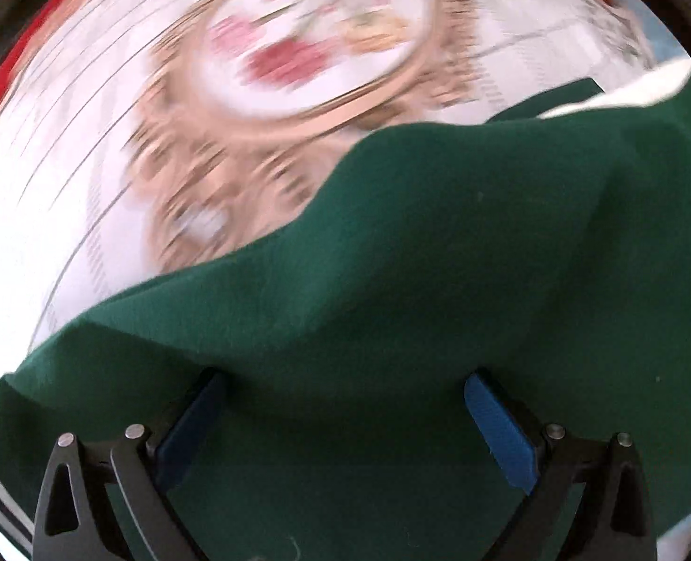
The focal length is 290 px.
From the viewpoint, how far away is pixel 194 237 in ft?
0.378

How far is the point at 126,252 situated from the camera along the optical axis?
111mm

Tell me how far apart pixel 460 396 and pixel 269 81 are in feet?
0.567

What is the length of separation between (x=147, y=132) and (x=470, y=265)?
16.8 cm

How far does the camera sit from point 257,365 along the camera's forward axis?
9.5 cm

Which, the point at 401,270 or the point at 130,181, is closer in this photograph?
the point at 401,270

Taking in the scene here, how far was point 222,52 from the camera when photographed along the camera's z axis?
0.115 m

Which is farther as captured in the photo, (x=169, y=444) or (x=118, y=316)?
(x=118, y=316)

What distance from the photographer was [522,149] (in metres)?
0.073

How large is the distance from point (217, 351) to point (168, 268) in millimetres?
52

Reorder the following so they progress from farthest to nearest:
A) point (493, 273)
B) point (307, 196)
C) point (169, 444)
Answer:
point (307, 196), point (493, 273), point (169, 444)

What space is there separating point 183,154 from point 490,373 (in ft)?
0.555

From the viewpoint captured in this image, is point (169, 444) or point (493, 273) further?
point (493, 273)

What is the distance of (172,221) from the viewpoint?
115 millimetres

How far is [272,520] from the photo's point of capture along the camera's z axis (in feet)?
0.316

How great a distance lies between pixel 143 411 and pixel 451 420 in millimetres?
134

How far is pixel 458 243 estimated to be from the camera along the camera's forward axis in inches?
3.12

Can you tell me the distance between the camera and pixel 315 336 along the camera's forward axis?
8.8 cm

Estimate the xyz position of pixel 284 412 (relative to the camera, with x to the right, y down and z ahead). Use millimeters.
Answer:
(-24, 52, 104)

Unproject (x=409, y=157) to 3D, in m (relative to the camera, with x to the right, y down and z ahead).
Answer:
(0.018, -0.034, 0.074)

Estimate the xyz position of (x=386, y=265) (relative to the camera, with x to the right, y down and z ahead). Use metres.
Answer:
(0.011, -0.004, 0.080)

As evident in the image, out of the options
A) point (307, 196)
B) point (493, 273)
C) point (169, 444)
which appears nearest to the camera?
point (169, 444)

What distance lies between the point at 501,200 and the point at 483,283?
0.027 meters
